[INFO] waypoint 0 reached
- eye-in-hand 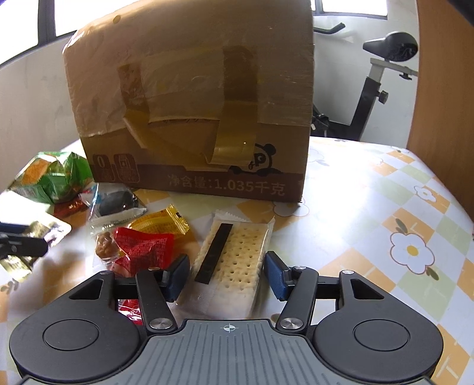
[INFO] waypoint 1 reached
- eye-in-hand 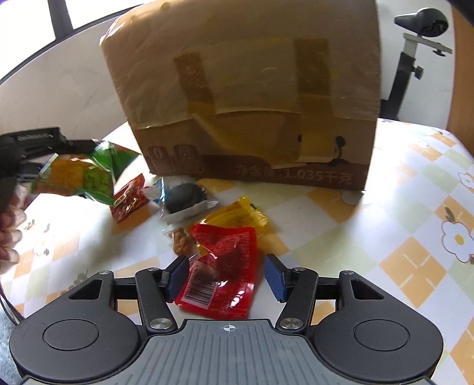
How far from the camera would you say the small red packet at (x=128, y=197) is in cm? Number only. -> 28.2
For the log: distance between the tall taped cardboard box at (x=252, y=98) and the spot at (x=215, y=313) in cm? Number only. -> 18.7
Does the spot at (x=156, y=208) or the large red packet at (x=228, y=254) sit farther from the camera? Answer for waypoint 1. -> spot at (x=156, y=208)
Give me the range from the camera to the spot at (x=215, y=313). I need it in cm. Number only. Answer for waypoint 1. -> 15.3
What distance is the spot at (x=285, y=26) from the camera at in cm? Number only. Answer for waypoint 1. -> 12.9
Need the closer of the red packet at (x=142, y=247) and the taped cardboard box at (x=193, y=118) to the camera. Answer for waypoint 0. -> red packet
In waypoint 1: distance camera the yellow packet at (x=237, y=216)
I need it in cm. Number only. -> 22.2
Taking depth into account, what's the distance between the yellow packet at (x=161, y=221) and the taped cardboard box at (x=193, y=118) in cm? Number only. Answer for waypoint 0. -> 10.3
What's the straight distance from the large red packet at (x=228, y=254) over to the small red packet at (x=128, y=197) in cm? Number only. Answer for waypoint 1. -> 17.6
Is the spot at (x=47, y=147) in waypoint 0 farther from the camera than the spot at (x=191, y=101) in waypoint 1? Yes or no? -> yes
